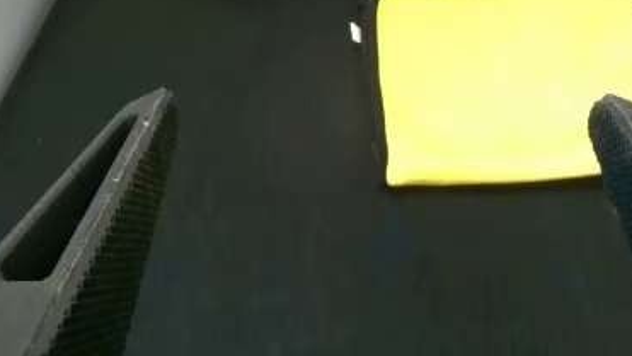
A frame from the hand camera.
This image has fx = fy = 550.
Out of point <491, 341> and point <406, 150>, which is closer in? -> Point <491, 341> is closer to the camera.
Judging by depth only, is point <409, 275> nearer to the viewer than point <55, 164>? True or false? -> true
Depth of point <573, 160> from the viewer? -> About 437 millimeters.
